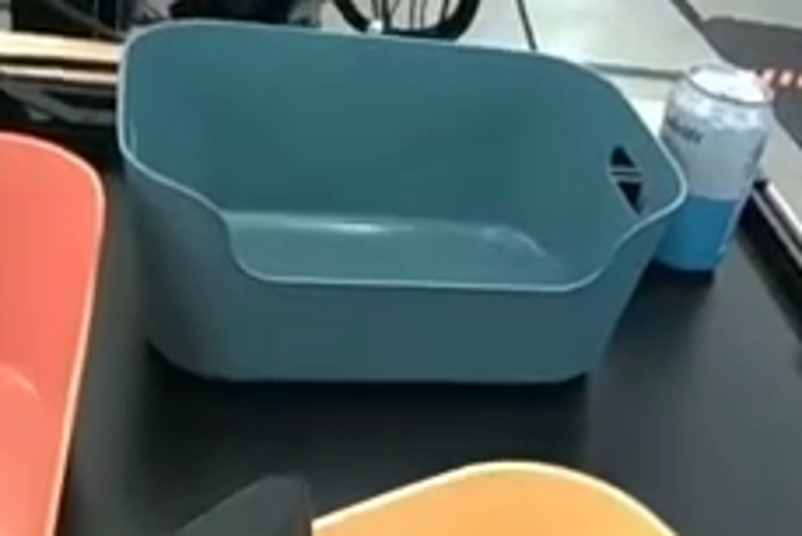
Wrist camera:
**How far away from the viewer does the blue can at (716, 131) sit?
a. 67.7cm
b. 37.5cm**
a. 67.7cm

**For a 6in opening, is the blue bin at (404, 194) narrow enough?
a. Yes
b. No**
b. No

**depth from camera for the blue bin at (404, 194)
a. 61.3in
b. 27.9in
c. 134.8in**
b. 27.9in

